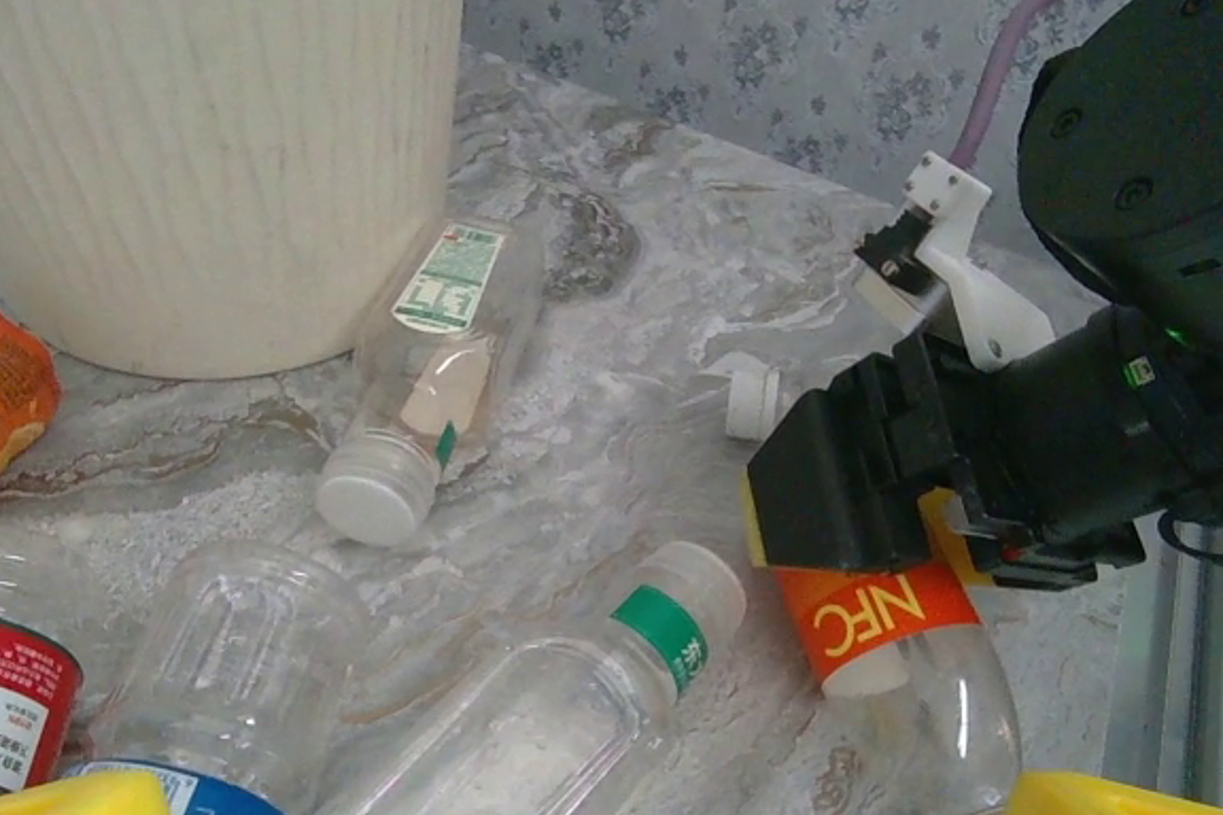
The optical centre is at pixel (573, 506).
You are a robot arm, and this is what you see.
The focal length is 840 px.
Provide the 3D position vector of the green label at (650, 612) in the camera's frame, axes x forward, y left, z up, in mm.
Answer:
(265, -25, -34)
